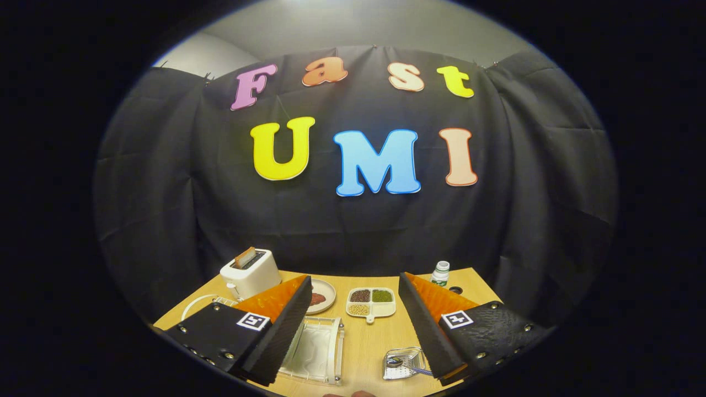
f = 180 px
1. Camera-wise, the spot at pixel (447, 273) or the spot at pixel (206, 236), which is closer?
The spot at pixel (447, 273)
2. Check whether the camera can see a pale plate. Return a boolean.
True
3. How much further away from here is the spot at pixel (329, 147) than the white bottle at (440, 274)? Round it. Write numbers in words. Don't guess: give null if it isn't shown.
Ten inches
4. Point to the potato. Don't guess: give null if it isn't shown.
null
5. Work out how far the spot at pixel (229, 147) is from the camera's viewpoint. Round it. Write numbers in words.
Twenty-five inches
